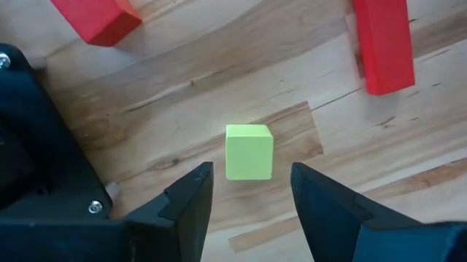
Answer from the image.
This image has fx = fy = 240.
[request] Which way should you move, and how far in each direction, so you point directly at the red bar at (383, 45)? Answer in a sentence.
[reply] Aiming the tool tip at the red bar at (383, 45) without moving forward requires 8.3 cm right and 5.7 cm up.
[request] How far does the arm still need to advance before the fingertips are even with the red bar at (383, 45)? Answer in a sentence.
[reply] Counting only the direction the gripper points, the red bar at (383, 45) is ahead of the jaw tips by 6.1 cm.
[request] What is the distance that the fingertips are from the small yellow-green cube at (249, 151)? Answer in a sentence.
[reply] The Euclidean distance from the gripper fingertips to the small yellow-green cube at (249, 151) is 2.7 cm.
